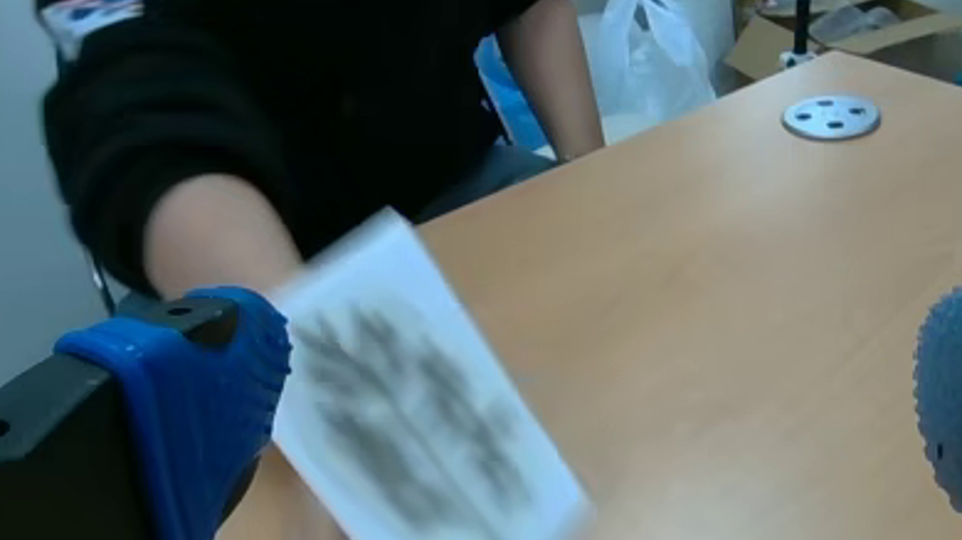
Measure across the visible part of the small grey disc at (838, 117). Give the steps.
True span ≈ 7.6 cm
Edge pixels: (783, 117), (879, 117)
Apparent span = 879 - 783 = 96 px
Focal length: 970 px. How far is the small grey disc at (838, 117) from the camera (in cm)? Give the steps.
Depth = focal length × true span / apparent span = 970 × 7.6 / 96 = 76.8 cm
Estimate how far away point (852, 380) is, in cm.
52.5
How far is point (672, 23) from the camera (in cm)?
213.6
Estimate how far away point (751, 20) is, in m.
2.394
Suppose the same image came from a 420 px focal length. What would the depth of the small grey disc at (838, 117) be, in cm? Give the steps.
Depth = focal length × true span / apparent span = 420 × 7.6 / 96 = 33.2 cm
